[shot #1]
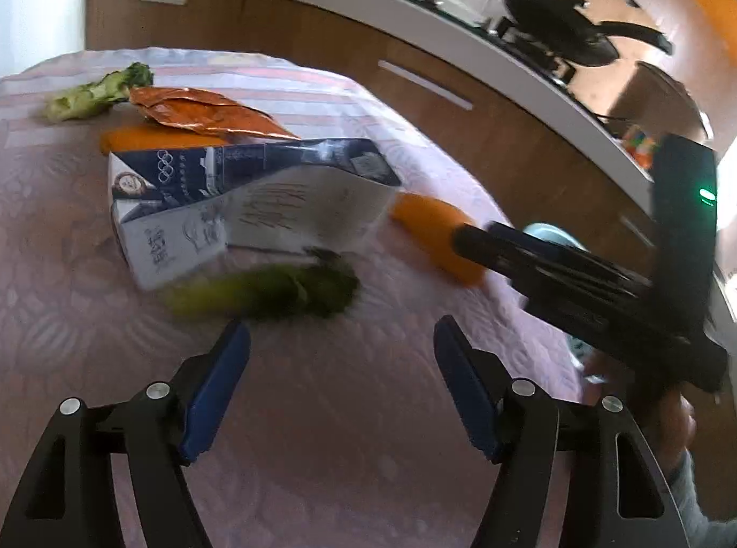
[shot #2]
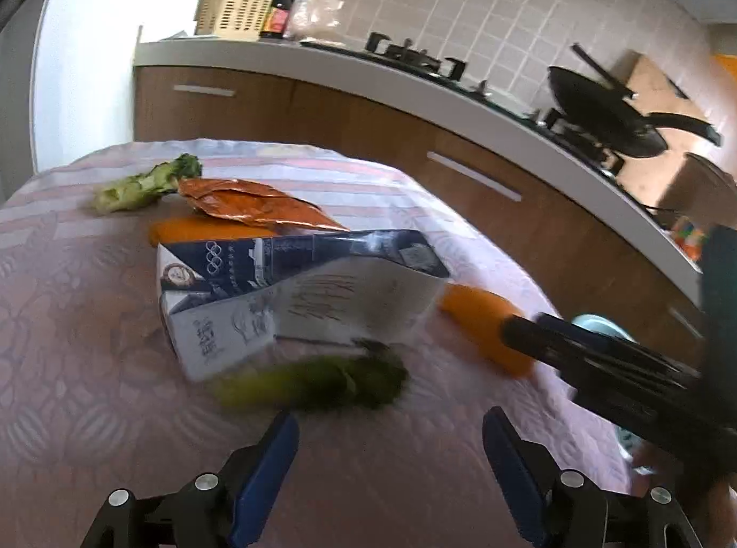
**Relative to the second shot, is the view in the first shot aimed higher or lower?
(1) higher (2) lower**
(2)

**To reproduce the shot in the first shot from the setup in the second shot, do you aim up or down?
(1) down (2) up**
(1)

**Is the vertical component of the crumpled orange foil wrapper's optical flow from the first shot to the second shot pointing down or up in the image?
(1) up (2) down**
(2)

